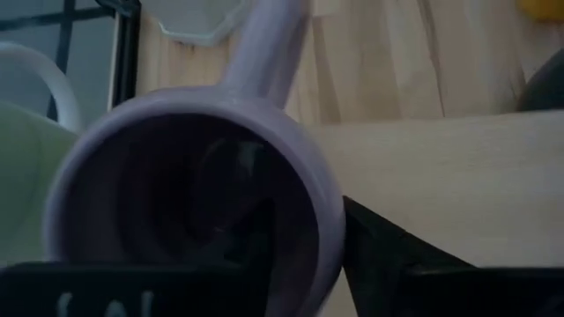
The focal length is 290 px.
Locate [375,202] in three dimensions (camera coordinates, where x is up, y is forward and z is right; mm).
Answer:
(-25, 169, 54)

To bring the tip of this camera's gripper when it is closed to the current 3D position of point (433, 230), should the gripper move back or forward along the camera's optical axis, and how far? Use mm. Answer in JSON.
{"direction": "forward", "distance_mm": 53}

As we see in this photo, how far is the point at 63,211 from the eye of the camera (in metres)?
0.09

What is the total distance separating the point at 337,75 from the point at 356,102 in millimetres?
42

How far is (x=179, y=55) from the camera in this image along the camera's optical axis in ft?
1.25

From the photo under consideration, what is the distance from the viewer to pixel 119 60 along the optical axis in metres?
0.38

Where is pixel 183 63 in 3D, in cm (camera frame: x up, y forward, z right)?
(13.0, 37.9, -13.4)

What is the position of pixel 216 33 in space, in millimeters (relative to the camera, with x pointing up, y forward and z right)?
(162, 360, -86)

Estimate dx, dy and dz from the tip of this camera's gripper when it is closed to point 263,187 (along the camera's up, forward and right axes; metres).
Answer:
(0.008, 0.012, -0.019)

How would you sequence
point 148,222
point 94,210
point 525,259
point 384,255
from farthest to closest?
1. point 525,259
2. point 148,222
3. point 94,210
4. point 384,255

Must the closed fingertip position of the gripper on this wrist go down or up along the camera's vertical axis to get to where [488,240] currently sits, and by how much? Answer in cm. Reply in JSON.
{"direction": "down", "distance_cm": 2.5}

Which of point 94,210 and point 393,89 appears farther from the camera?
point 393,89

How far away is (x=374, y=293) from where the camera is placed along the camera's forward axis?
7.3 centimetres

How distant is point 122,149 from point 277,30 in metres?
0.07

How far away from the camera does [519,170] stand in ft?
0.54

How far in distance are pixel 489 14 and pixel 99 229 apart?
436mm

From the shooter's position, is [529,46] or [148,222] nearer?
[148,222]

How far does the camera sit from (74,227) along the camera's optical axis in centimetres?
9.3

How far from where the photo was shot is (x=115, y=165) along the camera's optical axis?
0.10 m

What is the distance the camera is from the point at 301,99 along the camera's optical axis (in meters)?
0.35

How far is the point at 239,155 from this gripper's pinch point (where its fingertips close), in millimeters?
39

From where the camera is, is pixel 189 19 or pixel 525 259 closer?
pixel 525 259

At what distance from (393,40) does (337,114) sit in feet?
0.38

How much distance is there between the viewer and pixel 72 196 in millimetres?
89

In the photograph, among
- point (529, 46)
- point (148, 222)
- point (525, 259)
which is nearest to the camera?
point (148, 222)

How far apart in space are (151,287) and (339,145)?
156 mm

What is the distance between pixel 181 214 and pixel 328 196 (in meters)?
0.08
